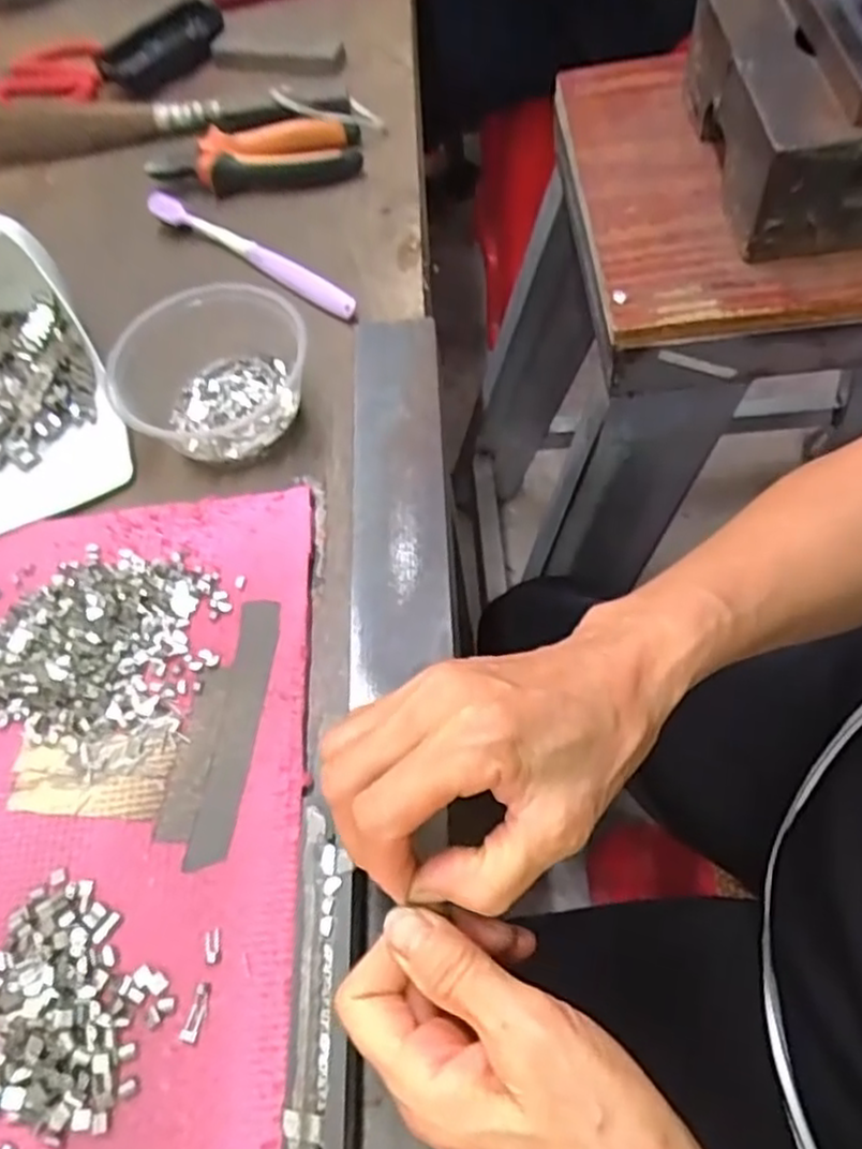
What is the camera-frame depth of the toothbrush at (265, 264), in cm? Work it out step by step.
Opposite edges: (148, 198), (356, 311)
True span parallel to the image plane ≈ 15.6 cm
Span in pixels = √((356 − 148)² + (311 − 198)²) = 237 px
Focal length ≈ 780 px
Depth = focal length × true span / span in pixels = 780 × 15.6 / 237 = 51.3 cm
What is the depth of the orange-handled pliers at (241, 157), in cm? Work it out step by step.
Opposite edges: (146, 169), (360, 148)
True span parallel to the image plane ≈ 15.4 cm
Span in pixels = √((360 − 146)² + (169 − 148)²) = 215 px
Depth = focal length × true span / span in pixels = 780 × 15.4 / 215 = 55.9 cm
